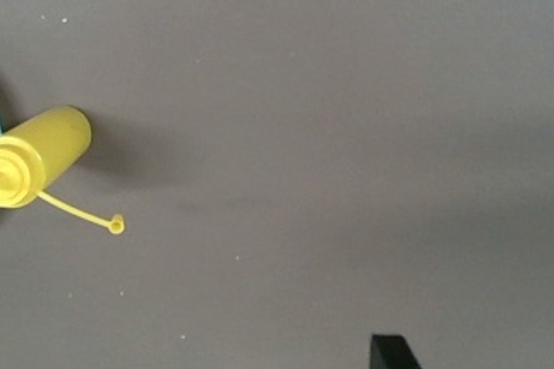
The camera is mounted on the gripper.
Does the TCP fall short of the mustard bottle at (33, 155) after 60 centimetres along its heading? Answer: no
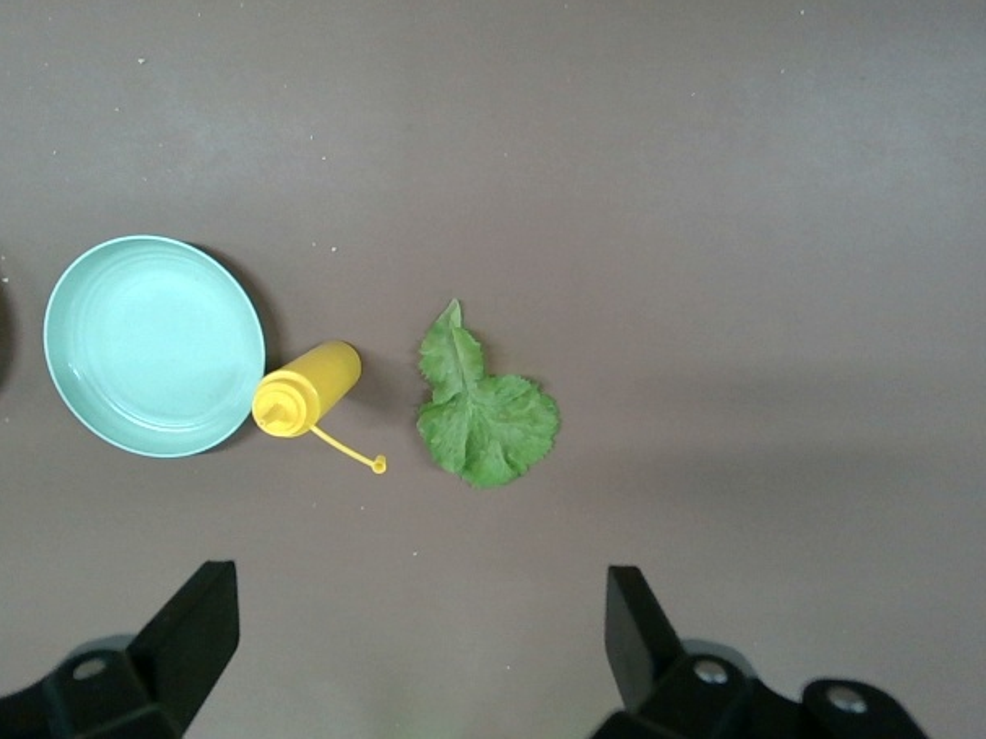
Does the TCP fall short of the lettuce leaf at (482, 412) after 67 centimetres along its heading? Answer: no
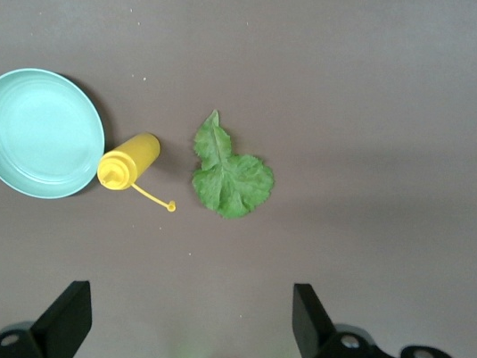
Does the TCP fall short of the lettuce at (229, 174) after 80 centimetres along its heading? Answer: no
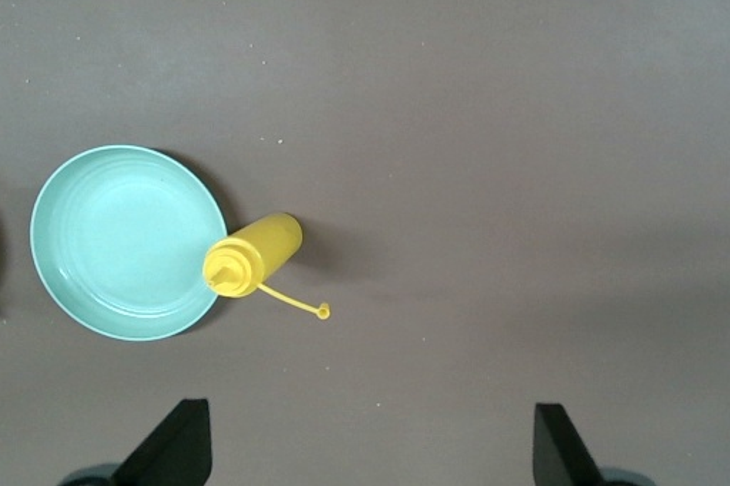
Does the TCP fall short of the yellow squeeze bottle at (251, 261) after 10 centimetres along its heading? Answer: yes
